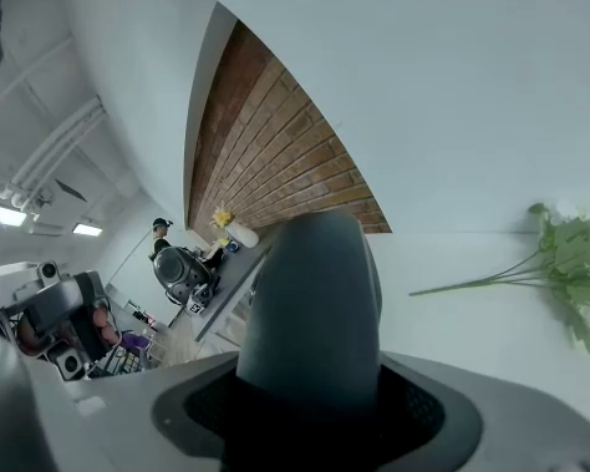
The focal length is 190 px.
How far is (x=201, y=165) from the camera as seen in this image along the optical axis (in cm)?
126.0

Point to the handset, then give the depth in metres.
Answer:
(310, 308), 0.072 metres

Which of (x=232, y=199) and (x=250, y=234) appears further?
(x=232, y=199)

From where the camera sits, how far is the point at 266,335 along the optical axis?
67 mm

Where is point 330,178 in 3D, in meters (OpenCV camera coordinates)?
(0.125, -0.209, 0.665)

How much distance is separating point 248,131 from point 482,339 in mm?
910

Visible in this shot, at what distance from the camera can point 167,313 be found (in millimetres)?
4170

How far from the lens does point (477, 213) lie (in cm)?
22.2

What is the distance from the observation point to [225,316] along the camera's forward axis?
87.0 centimetres

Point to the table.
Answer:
(504, 331)

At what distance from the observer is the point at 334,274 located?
3.23 inches

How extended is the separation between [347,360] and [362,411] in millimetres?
22

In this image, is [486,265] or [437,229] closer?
[486,265]

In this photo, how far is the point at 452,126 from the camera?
0.584ft

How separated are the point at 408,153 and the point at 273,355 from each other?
31.3cm

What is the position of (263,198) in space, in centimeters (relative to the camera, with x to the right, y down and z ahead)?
(-18.6, -21.9, 110.0)

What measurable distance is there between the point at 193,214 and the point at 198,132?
232.6cm

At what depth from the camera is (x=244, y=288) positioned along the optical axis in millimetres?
931
